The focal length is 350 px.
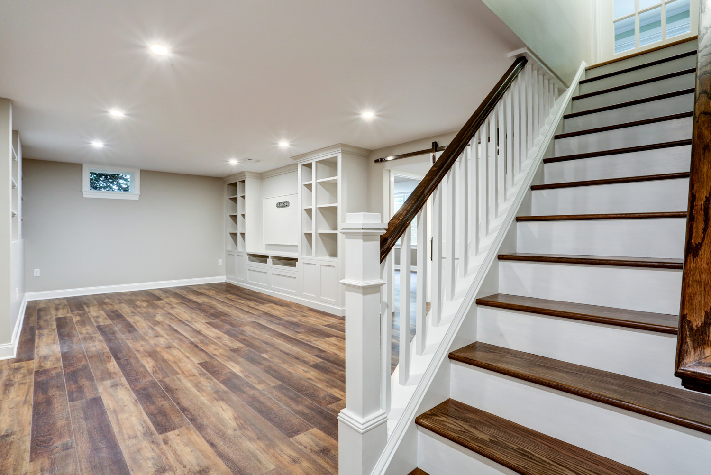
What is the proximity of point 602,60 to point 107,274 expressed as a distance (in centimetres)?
776

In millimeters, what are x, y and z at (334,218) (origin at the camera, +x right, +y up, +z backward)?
(-330, 293, -5422)

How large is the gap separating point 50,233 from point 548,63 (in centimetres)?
712

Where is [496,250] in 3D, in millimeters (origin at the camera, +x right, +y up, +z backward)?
(684, -61, -1688)

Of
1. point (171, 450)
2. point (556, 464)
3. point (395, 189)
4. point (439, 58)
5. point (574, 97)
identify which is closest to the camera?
point (556, 464)

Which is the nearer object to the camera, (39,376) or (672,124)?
(672,124)

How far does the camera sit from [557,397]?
3.76ft

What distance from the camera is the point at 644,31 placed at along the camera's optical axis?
3389 mm

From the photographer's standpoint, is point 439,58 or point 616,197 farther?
point 439,58

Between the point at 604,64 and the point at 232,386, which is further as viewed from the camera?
the point at 604,64

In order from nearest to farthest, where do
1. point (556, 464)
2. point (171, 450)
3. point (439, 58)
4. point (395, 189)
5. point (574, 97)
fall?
point (556, 464) < point (171, 450) < point (439, 58) < point (574, 97) < point (395, 189)

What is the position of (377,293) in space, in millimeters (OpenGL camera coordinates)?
(77, -199, -1239)

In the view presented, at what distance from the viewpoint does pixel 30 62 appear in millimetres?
2307

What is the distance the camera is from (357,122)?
3670mm

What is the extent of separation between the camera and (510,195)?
6.33 feet

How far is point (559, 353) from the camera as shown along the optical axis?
133 cm

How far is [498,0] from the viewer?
187 cm

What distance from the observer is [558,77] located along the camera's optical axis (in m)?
2.56

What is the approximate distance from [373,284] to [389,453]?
1.99 feet

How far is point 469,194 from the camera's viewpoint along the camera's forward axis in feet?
5.98

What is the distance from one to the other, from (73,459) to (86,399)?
0.74 meters

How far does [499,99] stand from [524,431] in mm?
1551

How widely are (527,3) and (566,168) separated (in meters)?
1.03
